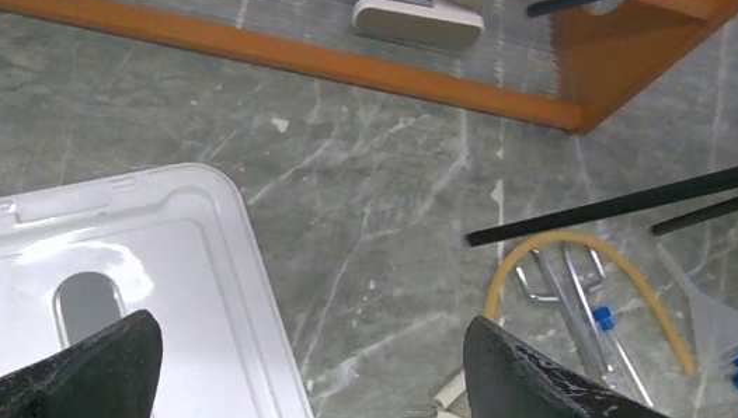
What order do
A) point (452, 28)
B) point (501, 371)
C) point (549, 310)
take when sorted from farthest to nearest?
point (452, 28)
point (549, 310)
point (501, 371)

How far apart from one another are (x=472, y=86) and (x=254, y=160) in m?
0.185

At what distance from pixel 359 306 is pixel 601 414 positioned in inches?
13.02

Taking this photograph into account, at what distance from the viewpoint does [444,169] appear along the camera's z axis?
1.576ft

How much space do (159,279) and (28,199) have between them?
9.3 cm

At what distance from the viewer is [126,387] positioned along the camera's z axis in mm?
120

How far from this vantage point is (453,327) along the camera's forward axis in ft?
1.406

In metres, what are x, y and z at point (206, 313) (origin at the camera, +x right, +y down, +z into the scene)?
(-0.100, 0.064, 0.364)

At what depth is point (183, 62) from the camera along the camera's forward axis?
44.4cm

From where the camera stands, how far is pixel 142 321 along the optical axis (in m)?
0.132

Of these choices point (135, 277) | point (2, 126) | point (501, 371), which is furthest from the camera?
point (2, 126)

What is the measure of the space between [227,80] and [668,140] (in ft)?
1.311

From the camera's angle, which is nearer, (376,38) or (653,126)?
(376,38)

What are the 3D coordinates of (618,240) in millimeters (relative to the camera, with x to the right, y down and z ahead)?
(204, 27, 508)

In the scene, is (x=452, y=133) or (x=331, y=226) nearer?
(x=331, y=226)

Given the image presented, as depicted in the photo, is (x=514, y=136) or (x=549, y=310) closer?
(x=549, y=310)

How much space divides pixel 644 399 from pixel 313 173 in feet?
0.979

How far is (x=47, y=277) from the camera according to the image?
341 mm

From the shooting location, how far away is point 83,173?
38.7 cm

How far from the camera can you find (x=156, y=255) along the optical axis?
1.207 ft

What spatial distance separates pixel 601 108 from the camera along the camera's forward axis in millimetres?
493

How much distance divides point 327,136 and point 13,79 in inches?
8.59

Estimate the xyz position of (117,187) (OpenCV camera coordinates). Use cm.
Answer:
(-16.0, -1.4, 37.9)
